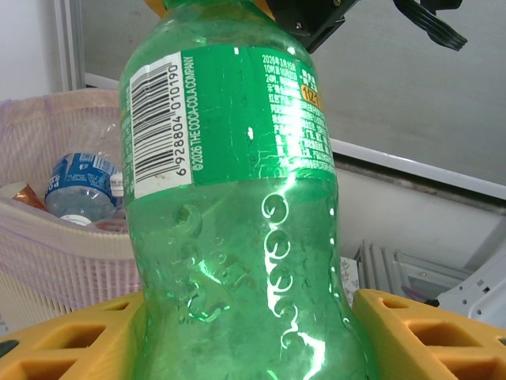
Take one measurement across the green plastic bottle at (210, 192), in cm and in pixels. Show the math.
Physical size ≈ 5.5 cm
Endpoints: (124, 197), (337, 186)
Size in the image = √((337 − 124)² + (197 − 186)²) = 213 px
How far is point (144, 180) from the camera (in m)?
0.074
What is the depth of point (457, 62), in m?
0.562
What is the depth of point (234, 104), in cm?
7.1
